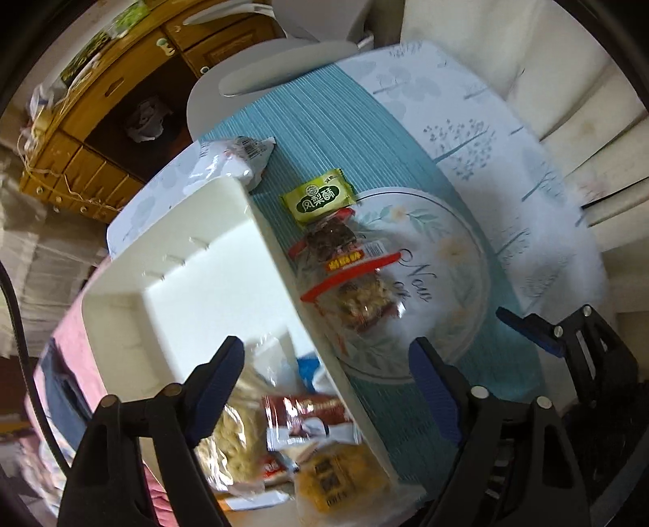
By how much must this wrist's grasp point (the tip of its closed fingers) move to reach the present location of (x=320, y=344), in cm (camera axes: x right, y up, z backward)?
(-0.2, -1.3, -3.9)

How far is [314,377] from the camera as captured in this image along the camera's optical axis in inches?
8.17

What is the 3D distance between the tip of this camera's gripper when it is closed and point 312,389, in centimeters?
10.7

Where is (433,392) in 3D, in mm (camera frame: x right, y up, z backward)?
(43, -46, -83)

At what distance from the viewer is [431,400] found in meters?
0.083

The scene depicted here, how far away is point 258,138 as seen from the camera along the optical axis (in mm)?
272

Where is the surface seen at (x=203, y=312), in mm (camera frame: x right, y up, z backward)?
(-135, -42, -258)

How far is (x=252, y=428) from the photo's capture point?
7.10 inches

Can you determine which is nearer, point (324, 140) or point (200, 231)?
point (200, 231)

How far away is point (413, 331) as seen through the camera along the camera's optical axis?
237 millimetres

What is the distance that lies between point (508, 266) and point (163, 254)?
38.5cm

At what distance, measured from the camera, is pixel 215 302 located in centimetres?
25.7

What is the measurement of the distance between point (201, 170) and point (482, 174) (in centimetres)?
31.5

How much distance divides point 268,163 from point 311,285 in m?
0.162

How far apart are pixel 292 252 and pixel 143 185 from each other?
3.831 feet

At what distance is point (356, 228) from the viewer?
251mm

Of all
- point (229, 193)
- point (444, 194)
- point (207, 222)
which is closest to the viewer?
point (229, 193)

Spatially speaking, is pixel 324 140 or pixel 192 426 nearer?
pixel 192 426

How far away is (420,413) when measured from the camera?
0.227m

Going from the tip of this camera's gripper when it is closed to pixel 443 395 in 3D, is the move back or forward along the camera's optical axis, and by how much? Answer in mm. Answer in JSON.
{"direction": "back", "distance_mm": 55}

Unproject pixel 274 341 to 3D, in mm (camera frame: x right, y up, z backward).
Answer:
(-48, -65, -234)

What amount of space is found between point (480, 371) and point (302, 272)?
0.730 ft

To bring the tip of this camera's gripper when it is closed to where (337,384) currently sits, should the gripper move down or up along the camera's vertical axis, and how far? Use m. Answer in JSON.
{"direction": "down", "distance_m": 0.040}

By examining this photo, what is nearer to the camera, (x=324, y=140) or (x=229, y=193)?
(x=229, y=193)

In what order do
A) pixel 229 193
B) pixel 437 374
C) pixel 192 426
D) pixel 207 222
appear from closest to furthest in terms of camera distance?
pixel 192 426 < pixel 437 374 < pixel 229 193 < pixel 207 222

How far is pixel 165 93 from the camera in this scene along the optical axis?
88.1 cm

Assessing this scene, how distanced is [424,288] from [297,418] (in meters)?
0.173
